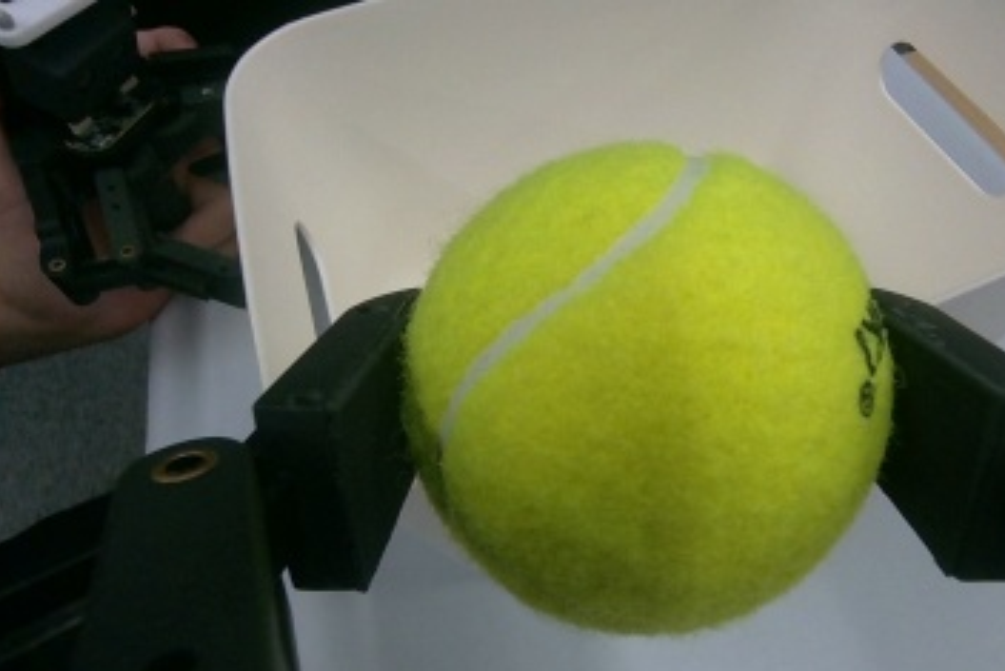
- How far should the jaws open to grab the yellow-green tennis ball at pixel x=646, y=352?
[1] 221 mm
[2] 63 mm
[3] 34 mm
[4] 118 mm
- [2] 63 mm
